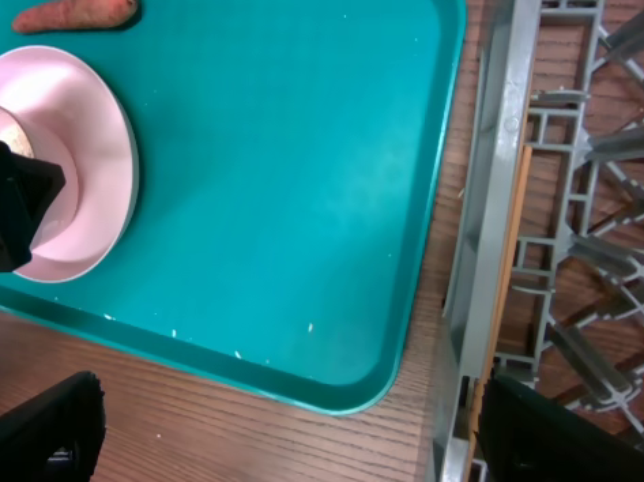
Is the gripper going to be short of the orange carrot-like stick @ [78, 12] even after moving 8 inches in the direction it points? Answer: Yes
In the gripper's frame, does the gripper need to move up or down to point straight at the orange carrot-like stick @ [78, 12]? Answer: To aim directly at the orange carrot-like stick @ [78, 12], the end effector must shift, in its own frame, up.
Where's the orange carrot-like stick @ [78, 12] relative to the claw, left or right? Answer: Relative to the gripper, the orange carrot-like stick @ [78, 12] is on the left.
